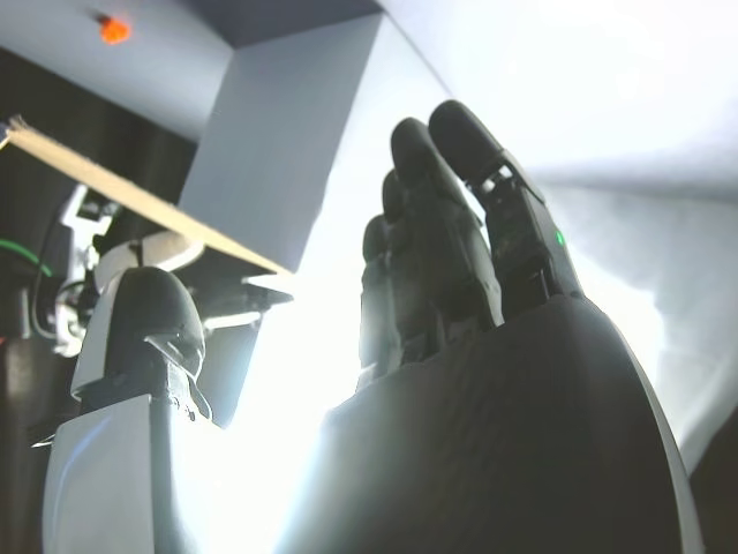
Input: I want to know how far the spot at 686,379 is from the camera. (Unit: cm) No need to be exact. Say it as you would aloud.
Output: thirty centimetres
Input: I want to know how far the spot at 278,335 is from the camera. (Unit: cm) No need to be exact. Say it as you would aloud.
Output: sixty-three centimetres
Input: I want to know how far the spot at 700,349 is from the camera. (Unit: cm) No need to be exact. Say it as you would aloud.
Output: thirty centimetres
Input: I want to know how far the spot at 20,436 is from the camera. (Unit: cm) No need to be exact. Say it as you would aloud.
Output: seventy-four centimetres
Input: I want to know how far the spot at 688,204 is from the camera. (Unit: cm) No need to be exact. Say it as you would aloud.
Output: thirty-three centimetres
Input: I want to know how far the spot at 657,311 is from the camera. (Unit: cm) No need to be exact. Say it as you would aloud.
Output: thirty-two centimetres
